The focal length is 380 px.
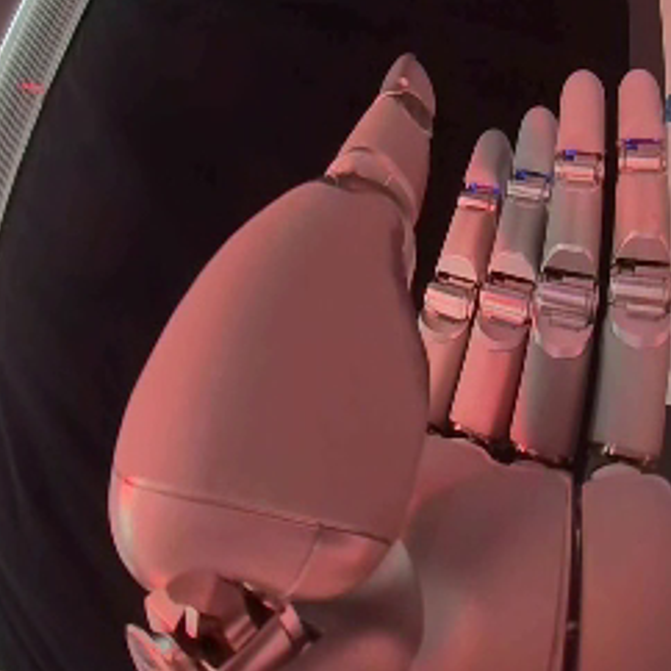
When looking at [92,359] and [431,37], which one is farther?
[92,359]

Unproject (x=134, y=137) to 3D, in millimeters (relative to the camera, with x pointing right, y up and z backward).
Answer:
(-501, 355, -791)

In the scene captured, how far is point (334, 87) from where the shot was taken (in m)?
0.641

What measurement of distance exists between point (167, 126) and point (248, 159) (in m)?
0.249

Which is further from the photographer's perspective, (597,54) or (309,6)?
(309,6)

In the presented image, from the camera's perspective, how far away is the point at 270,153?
0.678m

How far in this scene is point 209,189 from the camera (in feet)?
2.354

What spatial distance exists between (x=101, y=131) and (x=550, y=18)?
3.557ft

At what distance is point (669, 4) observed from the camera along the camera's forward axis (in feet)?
0.592

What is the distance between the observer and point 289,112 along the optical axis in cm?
66.8

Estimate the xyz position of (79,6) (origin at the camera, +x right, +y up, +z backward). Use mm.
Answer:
(-905, 801, -891)

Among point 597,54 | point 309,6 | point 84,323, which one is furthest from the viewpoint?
point 84,323

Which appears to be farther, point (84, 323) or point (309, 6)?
point (84, 323)

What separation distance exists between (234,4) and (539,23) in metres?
0.687

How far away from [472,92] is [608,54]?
0.280m

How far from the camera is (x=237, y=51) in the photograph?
71.3 cm

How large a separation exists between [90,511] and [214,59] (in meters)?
0.887

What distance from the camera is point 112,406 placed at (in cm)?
77.3

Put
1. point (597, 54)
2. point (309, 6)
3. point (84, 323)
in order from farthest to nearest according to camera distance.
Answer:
point (84, 323) → point (309, 6) → point (597, 54)

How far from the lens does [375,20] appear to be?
0.616 m

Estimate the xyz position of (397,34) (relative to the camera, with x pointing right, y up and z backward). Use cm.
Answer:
(11.3, 45.0, -60.3)

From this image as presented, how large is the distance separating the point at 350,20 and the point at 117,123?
2.069 feet

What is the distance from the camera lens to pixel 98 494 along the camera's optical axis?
0.770 metres
